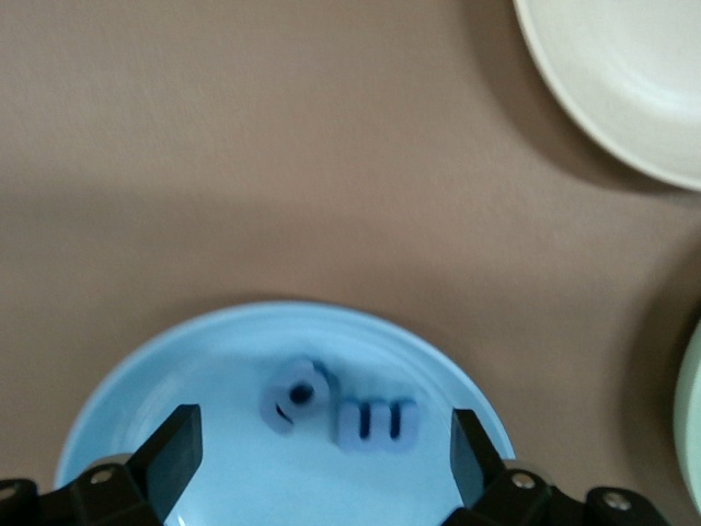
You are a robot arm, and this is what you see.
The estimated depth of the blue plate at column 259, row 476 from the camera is 8 inches.
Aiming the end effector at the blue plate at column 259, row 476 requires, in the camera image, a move down.
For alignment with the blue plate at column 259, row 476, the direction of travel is left.
